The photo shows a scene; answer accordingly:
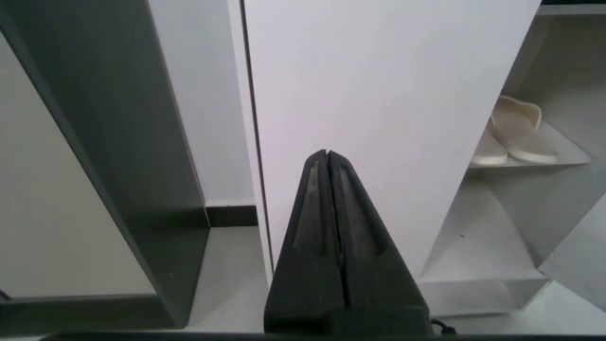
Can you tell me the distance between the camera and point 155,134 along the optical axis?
0.514 meters

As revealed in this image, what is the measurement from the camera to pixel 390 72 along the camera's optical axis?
296mm

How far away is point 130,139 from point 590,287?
75.3 centimetres

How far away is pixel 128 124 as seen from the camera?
429mm

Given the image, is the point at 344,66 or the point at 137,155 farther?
the point at 137,155

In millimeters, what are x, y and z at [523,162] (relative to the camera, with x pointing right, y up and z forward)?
(337, 23, 463)

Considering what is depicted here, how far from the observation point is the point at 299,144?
0.345 meters

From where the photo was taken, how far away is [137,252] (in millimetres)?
455

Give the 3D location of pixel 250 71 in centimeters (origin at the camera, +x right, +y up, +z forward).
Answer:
(-4.8, 9.9, 28.9)

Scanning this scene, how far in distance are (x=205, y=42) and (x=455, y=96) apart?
0.417m

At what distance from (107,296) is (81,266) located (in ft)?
0.286

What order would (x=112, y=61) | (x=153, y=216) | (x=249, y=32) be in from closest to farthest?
(x=249, y=32) → (x=112, y=61) → (x=153, y=216)

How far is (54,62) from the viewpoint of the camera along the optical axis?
29.9 centimetres

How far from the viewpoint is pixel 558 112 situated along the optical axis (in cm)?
52.1

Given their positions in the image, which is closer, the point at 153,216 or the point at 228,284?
the point at 153,216

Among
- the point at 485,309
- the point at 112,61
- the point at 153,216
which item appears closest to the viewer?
the point at 112,61

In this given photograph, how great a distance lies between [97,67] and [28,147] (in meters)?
0.115

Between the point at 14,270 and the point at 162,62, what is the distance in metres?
0.401

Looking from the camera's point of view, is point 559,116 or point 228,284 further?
point 228,284

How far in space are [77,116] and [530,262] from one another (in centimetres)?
74.3

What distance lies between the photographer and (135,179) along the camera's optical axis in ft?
1.465

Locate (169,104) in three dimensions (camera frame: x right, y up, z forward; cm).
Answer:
(-24.6, 13.5, 56.8)

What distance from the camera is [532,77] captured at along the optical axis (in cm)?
57.5
